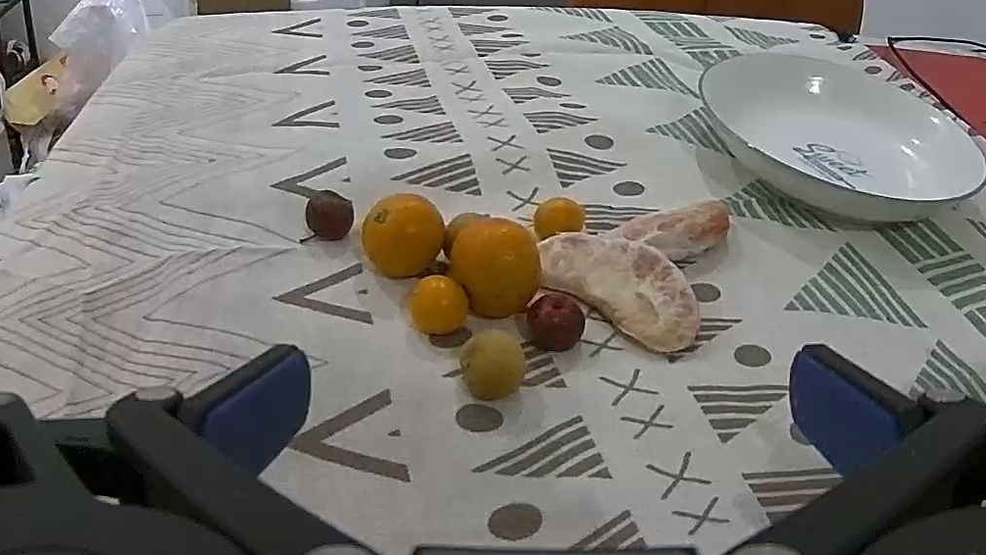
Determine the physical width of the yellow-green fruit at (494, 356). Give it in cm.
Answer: It measures about 2.5 centimeters.
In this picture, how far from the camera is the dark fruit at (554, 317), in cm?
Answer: 29.6 centimeters or so.
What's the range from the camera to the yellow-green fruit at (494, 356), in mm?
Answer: Approximately 269 millimeters.
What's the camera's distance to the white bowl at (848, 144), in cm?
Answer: That's 49.6 centimeters.
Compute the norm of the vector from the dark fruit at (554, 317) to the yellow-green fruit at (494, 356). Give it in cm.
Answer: 3.7 centimeters or so.
